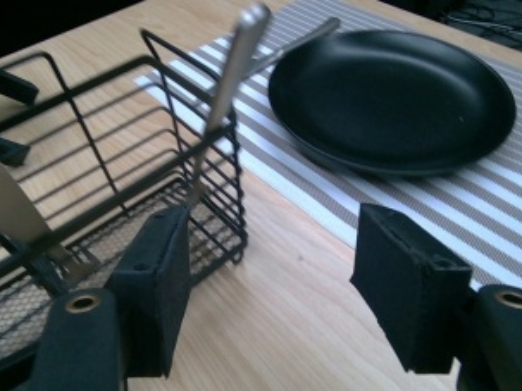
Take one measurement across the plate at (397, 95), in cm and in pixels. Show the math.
Actual size ≈ 20.5 cm
Edges: (269, 85), (513, 120)
Size in pixels = sqrt((513 - 269)^2 + (120 - 85)^2) = 246 px
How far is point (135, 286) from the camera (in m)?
0.070
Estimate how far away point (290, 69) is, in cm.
37.0
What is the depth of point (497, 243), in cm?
26.3
